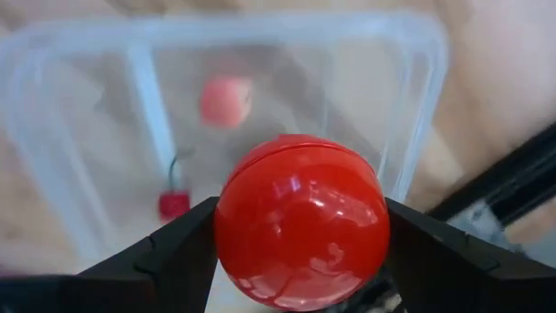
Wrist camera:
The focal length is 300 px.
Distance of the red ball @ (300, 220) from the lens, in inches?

That's 3.1 inches.

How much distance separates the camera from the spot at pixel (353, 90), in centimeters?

It's roughly 20.4 centimeters from the lens.

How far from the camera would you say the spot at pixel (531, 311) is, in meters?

The depth is 0.050 meters.

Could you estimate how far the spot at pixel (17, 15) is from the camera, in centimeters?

It's 14.6 centimeters away.

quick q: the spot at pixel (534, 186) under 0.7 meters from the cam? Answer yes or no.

Yes

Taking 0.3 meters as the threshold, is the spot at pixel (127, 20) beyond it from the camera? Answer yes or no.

No

